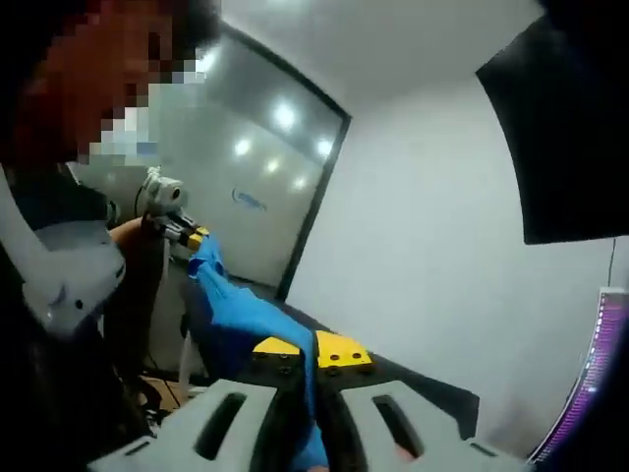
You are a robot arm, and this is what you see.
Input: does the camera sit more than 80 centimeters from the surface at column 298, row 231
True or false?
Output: True
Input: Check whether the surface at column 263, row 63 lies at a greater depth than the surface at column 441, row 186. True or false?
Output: True
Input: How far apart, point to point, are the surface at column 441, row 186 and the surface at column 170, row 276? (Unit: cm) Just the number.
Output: 148.9
